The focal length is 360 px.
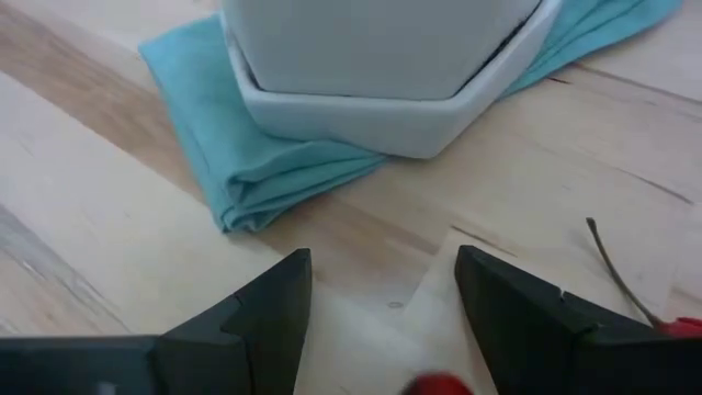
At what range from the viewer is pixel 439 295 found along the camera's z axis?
0.357 ft

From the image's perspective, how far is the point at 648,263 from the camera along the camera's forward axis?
10.7 cm

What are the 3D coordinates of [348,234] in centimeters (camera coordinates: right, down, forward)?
(-0.1, 1.1, 12.1)

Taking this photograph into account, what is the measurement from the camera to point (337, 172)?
0.409 feet

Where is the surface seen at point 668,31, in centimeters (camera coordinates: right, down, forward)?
(13.3, -7.2, 14.9)

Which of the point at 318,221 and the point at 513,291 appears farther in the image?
the point at 318,221

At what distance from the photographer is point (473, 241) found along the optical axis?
116mm

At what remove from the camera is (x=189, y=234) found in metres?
0.13

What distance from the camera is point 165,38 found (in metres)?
0.15

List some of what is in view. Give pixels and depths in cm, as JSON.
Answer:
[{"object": "thin stem", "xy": [615, 274], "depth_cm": 10.6}, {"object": "white pot", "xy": [384, 66], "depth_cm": 9.7}, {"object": "teal cloth", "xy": [253, 165], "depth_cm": 11.0}]

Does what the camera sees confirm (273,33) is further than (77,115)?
No

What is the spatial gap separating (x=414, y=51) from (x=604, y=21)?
10.4cm

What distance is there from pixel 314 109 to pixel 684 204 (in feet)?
0.41

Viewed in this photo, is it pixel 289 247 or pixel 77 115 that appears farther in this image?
pixel 77 115

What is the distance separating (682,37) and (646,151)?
0.06 m

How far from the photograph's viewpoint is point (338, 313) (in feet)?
0.36

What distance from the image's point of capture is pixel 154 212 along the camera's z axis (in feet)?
0.43

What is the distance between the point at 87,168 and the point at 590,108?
0.665 ft
